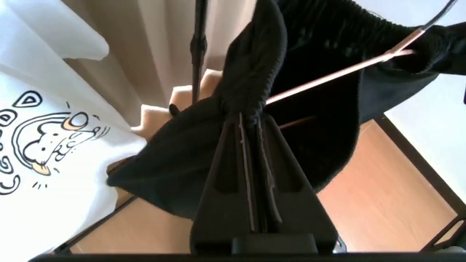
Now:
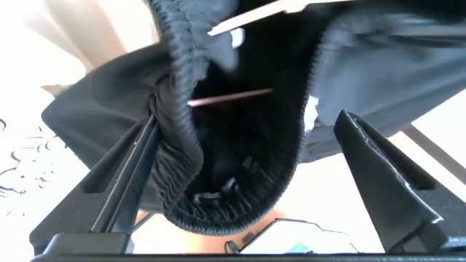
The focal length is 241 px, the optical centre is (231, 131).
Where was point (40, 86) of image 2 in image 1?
[64, 59]
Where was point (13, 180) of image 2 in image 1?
[36, 152]
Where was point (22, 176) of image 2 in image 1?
[43, 149]
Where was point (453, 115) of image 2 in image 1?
[433, 122]
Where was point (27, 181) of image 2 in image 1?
[46, 154]
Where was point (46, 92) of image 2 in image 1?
[69, 66]
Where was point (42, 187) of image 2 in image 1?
[57, 160]
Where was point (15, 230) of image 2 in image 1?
[40, 201]
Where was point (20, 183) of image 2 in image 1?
[41, 156]
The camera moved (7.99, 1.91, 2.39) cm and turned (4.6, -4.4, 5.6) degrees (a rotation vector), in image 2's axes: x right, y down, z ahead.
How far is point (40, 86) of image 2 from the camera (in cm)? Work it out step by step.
In image 1: (64, 59)
Lens distortion: small
With the camera's turn undone = (64, 59) rotated by (-4.6, 4.4, -5.6) degrees = (88, 97)
Shift in x = 88 - 40 = 48 px
Pixels from centre = 88 - 231 = -143 px
Depth = (focal length · move right - pixels from centre · move ahead) / shift = (241 · 7.99 - (-143) · 2.39) / 48 = (1925.59 - (-341.77)) / 48 = 2267.36 / 48 = 47.2 cm
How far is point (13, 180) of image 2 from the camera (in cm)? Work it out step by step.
In image 1: (36, 152)
Lens distortion: small
With the camera's turn undone = (36, 152) rotated by (-4.6, 4.4, -5.6) degrees = (66, 187)
Shift in x = 66 - 13 = 53 px
Pixels from centre = 66 - 231 = -165 px
Depth = (focal length · move right - pixels from centre · move ahead) / shift = (241 · 7.99 - (-165) · 2.39) / 53 = (1925.59 - (-394.35)) / 53 = 2319.94 / 53 = 43.8 cm
